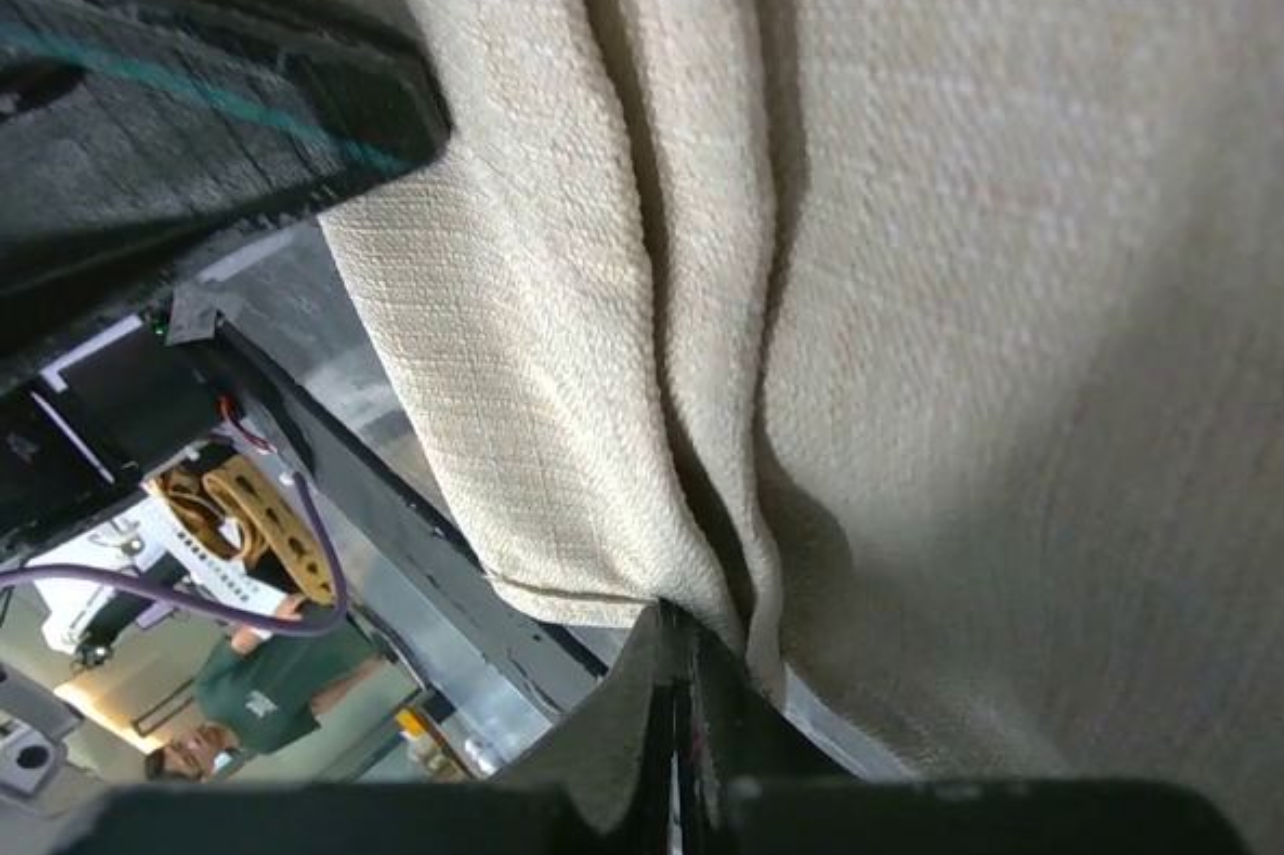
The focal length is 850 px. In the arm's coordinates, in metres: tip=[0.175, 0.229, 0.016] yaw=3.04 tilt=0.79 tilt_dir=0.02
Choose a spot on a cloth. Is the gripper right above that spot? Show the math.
Cloth: at (925, 334)
Spot straight below the gripper: (713, 595)
Gap right in the image ≈ 0.025 m
Gap up in the image ≈ 0.080 m
Image right, in the arm's axes = (cos(yaw), sin(yaw)) = (cos(3.04), sin(3.04)) = (-0.995, 0.101)
Image up, in the arm's axes = (-sin(yaw), cos(yaw)) = (-0.101, -0.995)
Move = gap right × image right + gap up × image up = 0.025 × (-0.995, 0.101) + 0.080 × (-0.101, -0.995) = (-0.033, -0.077) m
Goal = tip + move = (0.175, 0.229) + (-0.033, -0.077) = (0.142, 0.152) m
Distance to move = √((-0.033)² + (-0.077)²) = 0.084 m
Lined up (within 0.02 m)? 0.084 ≥ 0.02, so no
